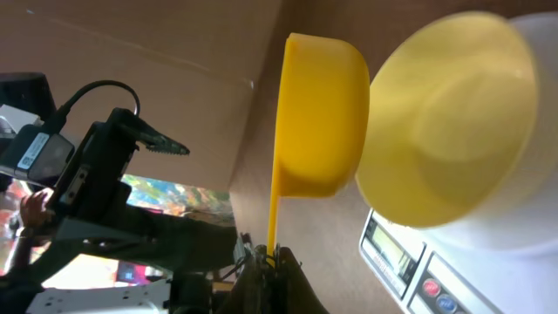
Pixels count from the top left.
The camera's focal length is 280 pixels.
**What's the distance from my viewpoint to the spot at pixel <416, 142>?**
21.3 centimetres.

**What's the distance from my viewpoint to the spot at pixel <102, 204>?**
29.5 centimetres.

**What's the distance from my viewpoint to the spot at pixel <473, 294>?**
17.5 centimetres.

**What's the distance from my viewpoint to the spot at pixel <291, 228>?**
48.4 centimetres.

